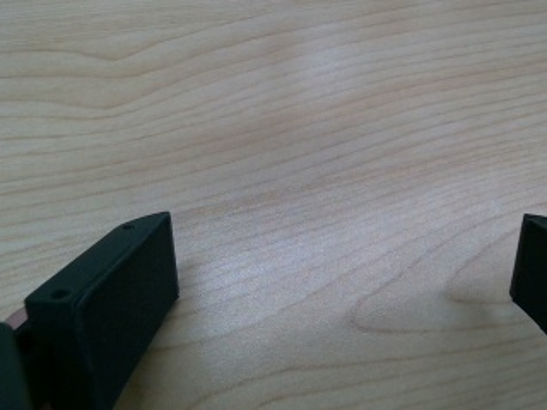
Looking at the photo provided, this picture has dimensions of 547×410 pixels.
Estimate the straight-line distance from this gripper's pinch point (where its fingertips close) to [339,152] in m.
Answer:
0.028

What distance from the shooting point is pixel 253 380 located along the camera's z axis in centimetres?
9.1

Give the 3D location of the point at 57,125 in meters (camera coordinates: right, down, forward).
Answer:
(-0.072, -0.027, 0.131)

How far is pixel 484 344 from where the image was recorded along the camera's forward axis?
0.302ft

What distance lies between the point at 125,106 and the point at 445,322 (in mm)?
124

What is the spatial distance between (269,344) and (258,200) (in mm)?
42

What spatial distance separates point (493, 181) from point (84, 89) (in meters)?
0.146

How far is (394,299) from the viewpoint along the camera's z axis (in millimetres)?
99

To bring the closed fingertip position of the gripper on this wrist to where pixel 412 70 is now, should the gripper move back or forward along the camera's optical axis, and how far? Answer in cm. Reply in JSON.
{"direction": "forward", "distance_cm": 3.0}

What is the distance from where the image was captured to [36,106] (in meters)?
0.136

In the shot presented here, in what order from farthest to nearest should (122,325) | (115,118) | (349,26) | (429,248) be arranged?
(349,26) > (115,118) > (429,248) > (122,325)

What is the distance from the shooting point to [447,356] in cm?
9.1

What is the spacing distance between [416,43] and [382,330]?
12.0 cm

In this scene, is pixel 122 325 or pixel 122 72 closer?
pixel 122 325

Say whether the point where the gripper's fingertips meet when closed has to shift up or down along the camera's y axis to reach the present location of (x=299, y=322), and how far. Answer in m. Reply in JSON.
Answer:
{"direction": "down", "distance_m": 0.023}

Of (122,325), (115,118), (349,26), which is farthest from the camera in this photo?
(349,26)

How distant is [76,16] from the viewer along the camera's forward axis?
16.0 centimetres

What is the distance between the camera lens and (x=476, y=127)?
12.8cm

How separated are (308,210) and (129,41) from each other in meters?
0.102

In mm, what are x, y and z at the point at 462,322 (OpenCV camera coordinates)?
(51, 32, 95)

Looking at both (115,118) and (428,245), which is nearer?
(428,245)

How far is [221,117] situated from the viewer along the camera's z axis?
13.2 centimetres

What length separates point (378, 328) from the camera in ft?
0.312

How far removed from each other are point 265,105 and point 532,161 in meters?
0.096

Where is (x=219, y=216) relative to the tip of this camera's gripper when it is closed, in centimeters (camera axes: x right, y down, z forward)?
(-3.6, -0.4, 0.1)

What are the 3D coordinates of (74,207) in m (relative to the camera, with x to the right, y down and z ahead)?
(-0.059, 0.001, 0.116)

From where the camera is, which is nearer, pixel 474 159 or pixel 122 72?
pixel 474 159
